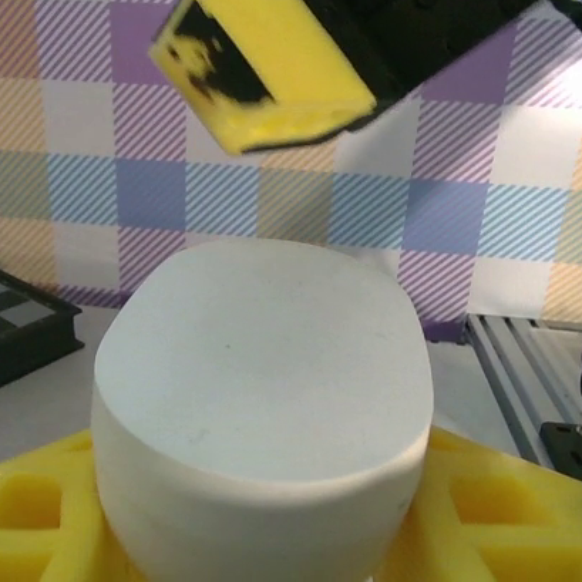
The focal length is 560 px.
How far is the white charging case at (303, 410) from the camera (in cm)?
6.0
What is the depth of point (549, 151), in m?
0.613
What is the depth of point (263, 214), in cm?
67.8
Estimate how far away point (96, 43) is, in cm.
63.6
